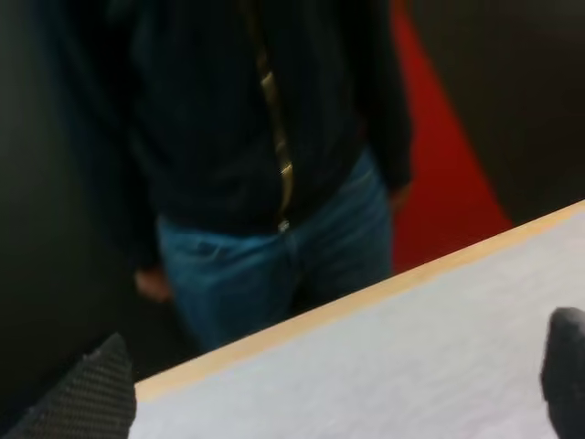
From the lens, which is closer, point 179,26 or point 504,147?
point 179,26

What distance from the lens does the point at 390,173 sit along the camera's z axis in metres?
0.873

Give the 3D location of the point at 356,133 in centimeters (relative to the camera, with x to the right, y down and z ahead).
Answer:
(7.1, -13.0, 75.4)

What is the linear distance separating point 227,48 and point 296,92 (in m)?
0.098

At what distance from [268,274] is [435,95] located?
17.71 inches

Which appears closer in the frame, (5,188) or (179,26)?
(179,26)

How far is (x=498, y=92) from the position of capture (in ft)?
3.349

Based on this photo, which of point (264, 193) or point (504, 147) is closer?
point (264, 193)

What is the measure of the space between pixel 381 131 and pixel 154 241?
36.6 centimetres

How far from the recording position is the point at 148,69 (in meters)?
0.594

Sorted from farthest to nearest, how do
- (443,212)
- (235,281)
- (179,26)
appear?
(443,212)
(235,281)
(179,26)

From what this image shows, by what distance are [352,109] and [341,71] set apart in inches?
2.53

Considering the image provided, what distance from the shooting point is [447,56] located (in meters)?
0.966

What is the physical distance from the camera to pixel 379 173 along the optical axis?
0.862m

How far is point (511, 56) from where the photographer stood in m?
1.009

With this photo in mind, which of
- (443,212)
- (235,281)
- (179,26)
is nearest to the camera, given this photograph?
(179,26)

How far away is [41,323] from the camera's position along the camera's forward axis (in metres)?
0.947

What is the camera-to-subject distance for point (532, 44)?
1.016m

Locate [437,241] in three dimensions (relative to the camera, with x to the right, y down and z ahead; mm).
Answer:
(257, 25, 1076)

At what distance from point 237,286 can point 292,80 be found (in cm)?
29.4

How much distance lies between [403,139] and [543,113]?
386mm

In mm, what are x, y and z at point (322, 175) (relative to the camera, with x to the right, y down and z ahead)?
(24, -71, 733)

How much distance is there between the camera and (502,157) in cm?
106.8
